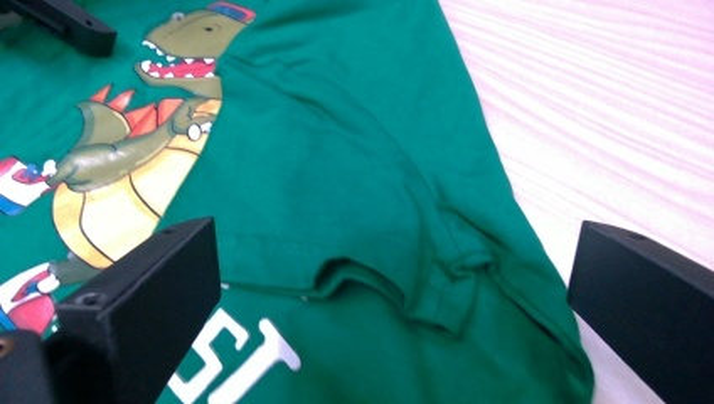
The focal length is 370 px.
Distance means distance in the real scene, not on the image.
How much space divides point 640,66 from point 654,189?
0.081m

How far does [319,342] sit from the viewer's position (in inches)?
4.95

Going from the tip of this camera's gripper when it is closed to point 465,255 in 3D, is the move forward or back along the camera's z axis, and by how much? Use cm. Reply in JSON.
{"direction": "forward", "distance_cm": 2.7}

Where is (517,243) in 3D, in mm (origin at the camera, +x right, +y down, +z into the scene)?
(62, 16, 140)

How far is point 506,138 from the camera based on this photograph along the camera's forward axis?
6.63 inches

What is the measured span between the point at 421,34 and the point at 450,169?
0.095 m

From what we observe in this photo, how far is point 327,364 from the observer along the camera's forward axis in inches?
4.82

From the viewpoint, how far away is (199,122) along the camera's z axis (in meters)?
0.180

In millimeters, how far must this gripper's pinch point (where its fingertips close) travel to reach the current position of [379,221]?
35

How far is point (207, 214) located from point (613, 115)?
19.2 cm

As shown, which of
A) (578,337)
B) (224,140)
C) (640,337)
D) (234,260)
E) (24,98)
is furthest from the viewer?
(24,98)

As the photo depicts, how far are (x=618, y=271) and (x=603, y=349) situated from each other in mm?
61

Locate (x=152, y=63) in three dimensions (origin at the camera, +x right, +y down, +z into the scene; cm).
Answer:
(-11.5, -7.8, 20.5)

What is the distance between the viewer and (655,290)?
68mm

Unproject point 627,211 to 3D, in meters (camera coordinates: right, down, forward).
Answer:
(0.109, 0.004, 0.147)

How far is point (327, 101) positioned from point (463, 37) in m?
0.091

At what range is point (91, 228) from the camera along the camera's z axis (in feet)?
0.500

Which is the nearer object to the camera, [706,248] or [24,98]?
[706,248]

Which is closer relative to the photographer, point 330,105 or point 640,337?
point 640,337

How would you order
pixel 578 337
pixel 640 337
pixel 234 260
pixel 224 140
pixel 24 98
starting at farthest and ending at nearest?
pixel 24 98, pixel 224 140, pixel 234 260, pixel 578 337, pixel 640 337

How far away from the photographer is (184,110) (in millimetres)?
184

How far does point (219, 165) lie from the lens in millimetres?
166

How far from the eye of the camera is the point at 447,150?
0.540ft

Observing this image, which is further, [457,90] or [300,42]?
[300,42]

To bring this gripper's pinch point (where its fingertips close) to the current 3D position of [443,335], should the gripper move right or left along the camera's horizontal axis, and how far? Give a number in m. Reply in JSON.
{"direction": "right", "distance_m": 0.021}

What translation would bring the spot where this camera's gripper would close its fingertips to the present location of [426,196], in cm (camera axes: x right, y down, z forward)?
(2.0, -0.9, 4.1)

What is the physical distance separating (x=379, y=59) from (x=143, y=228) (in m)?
0.142
